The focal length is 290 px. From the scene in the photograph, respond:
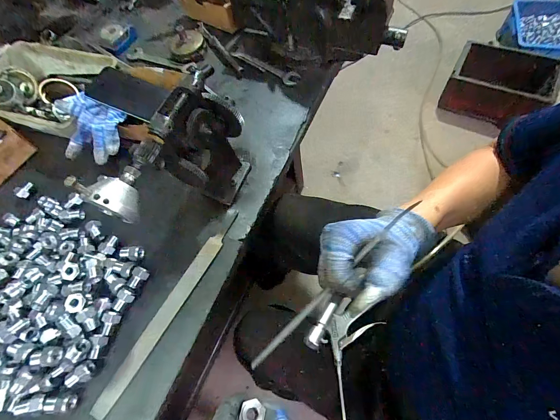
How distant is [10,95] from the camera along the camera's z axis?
558mm

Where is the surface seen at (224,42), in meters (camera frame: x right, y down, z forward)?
(-0.127, -0.385, 0.667)

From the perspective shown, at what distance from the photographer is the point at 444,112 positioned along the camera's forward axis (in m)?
1.20

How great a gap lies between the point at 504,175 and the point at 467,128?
1.07 meters

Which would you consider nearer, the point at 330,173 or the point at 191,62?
the point at 191,62

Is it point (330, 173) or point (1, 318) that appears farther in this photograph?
point (330, 173)

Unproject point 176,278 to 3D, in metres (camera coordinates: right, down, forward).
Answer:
(-0.148, 0.097, 0.426)

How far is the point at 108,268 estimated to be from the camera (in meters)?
0.42

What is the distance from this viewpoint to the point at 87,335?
14.94 inches

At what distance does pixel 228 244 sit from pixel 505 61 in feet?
4.53

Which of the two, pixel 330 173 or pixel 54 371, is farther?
pixel 330 173

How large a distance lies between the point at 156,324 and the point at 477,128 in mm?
1331

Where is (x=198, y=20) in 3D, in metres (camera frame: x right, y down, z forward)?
(-0.183, -0.427, 0.657)

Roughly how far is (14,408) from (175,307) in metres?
0.21

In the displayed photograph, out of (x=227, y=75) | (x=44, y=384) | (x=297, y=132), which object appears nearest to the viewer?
(x=44, y=384)

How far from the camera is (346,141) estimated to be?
1220mm

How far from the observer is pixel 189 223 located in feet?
1.51

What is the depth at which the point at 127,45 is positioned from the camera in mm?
641

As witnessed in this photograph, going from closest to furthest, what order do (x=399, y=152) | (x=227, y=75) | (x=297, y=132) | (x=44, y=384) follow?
1. (x=44, y=384)
2. (x=297, y=132)
3. (x=227, y=75)
4. (x=399, y=152)

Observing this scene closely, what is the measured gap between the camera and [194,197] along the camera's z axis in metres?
0.46

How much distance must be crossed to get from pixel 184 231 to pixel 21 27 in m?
0.80

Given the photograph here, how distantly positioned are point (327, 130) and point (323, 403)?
1.00 metres

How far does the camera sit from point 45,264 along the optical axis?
0.42 meters
